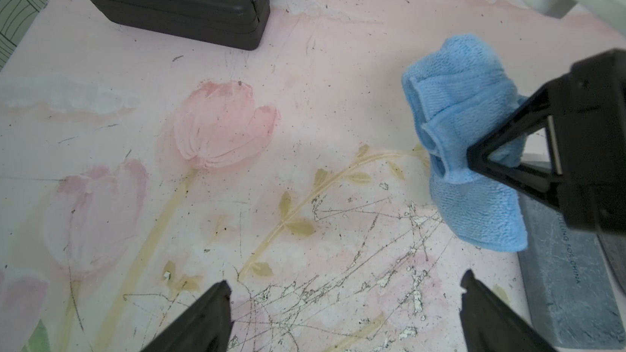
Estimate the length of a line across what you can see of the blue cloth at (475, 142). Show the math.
Physical span ≈ 15.5 cm
Edges: (448, 39), (504, 250)
Apparent span = √((504 - 448)² + (250 - 39)²) = 218 px
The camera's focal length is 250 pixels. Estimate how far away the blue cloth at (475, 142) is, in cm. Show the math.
Depth = focal length × physical span / apparent span = 250 × 15.5 / 218 = 17.8 cm
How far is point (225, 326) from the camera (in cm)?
9.0
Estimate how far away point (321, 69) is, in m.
0.33
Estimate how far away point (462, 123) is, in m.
0.19
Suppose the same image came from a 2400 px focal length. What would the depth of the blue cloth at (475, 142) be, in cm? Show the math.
Depth = focal length × physical span / apparent span = 2400 × 15.5 / 218 = 170.6 cm
